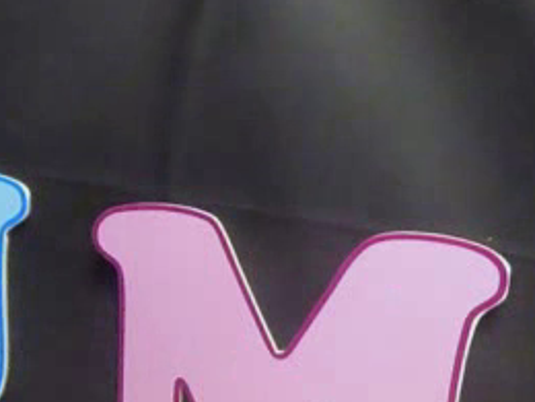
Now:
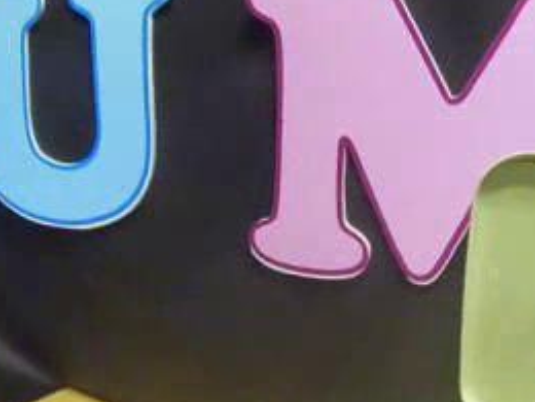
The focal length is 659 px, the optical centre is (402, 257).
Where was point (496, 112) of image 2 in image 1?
[318, 369]
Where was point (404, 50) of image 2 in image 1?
[235, 305]
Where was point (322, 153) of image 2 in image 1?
[159, 390]
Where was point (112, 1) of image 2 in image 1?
out of view
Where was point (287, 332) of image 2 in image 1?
out of view
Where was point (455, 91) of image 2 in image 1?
[281, 347]
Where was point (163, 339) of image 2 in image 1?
out of view
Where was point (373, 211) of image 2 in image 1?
out of view
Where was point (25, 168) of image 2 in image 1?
out of view
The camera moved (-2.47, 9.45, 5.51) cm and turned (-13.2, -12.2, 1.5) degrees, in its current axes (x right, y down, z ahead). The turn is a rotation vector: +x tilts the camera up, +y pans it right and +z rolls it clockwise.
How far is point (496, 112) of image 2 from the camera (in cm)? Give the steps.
Match in image 1: (318, 369)
Lens distortion: too large to triangulate
Depth ≈ 46.9 cm
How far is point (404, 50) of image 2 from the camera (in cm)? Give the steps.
Match in image 1: (235, 305)
Lens distortion: too large to triangulate
Depth ≈ 47.5 cm
